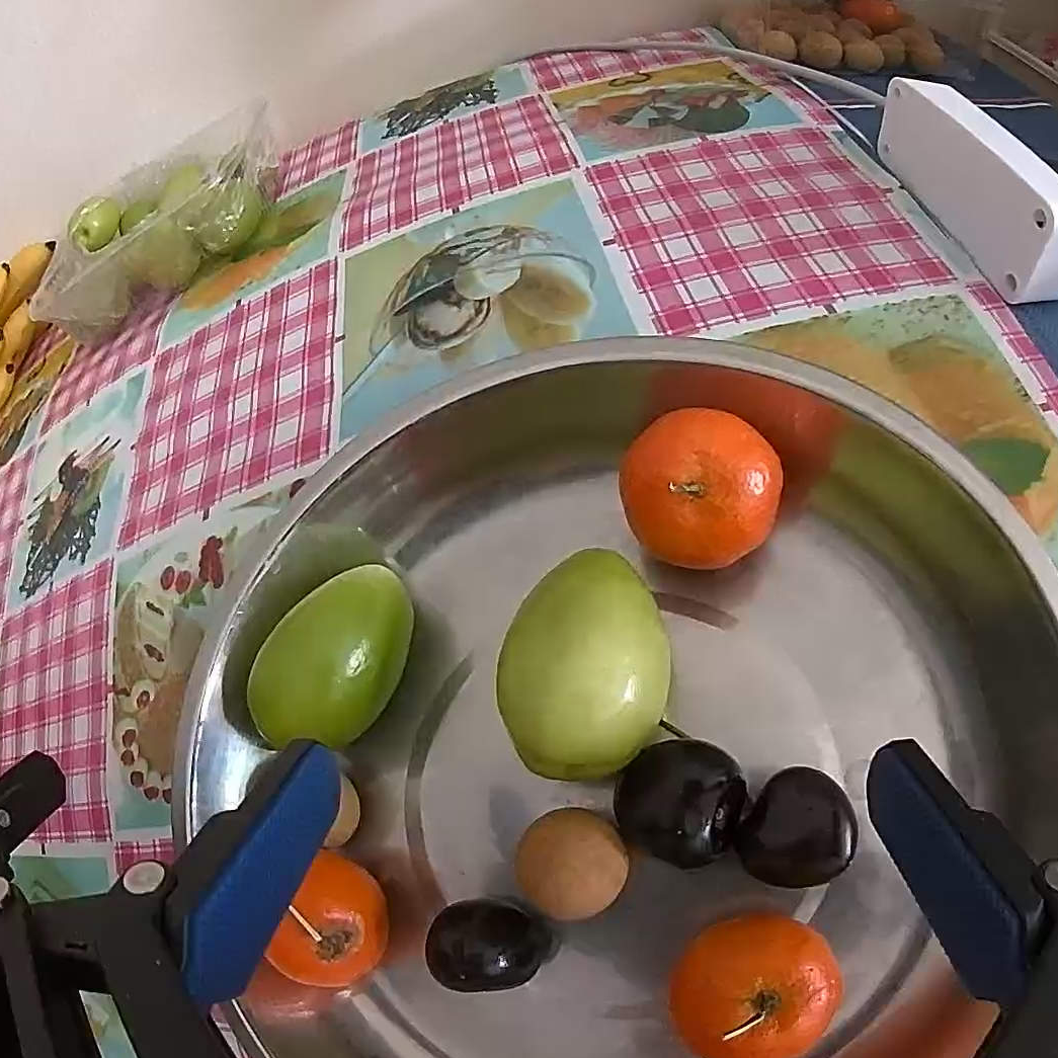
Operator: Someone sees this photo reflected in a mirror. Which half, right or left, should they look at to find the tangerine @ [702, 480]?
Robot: left
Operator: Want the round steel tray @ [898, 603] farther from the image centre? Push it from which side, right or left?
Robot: left
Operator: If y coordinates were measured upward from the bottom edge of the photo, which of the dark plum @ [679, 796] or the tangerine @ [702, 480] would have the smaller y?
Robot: the dark plum
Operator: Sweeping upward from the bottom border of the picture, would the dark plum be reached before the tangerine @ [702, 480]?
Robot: yes
